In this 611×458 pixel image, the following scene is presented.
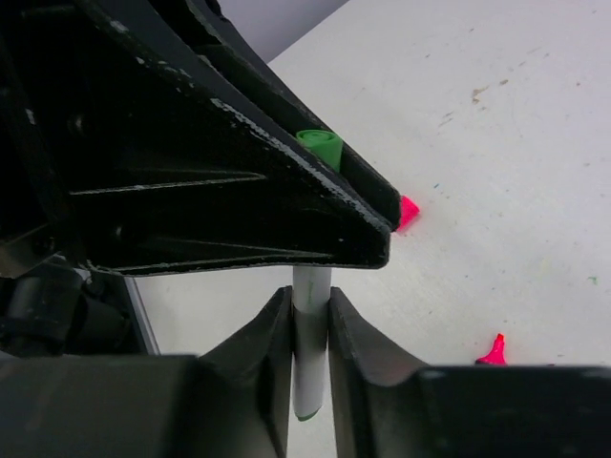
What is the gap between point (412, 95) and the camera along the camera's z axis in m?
0.455

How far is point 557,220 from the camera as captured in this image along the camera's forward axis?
0.332 meters

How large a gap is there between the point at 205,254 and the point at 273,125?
1.52 inches

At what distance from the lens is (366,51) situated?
0.520m

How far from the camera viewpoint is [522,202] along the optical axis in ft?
1.148

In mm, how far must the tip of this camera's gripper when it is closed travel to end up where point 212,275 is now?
315

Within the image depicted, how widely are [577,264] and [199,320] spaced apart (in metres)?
0.371

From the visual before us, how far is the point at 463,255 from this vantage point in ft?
1.141

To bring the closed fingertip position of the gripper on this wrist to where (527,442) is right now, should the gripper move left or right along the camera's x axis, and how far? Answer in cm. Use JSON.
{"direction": "right", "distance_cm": 1.8}

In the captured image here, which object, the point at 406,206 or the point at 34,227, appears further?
the point at 406,206

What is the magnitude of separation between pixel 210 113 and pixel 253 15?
0.587 meters

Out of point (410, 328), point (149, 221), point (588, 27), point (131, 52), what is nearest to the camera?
point (131, 52)

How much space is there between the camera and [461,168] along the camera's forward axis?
0.389 metres

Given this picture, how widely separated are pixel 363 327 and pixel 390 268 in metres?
0.272

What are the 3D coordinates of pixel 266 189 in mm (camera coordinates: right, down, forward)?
(-11, -11, 87)

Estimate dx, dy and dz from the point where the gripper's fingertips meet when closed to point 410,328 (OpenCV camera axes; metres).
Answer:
(0.089, 0.066, 0.185)

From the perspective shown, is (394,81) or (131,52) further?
(394,81)

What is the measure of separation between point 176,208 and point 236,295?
1.094 feet

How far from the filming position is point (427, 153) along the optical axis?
411 mm

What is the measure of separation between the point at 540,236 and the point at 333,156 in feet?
1.005

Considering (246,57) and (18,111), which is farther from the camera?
(246,57)

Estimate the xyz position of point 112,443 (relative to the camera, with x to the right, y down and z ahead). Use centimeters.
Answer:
(-1.7, 1.8, 3.1)

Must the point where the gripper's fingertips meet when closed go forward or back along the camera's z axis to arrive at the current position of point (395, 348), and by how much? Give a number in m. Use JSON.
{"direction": "back", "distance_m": 0.061}

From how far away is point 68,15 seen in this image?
0.239ft

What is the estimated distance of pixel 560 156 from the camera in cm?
35.7

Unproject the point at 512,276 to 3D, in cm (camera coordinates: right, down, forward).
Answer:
(17.3, 3.6, 32.5)

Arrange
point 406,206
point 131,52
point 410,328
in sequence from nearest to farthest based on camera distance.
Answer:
point 131,52, point 410,328, point 406,206
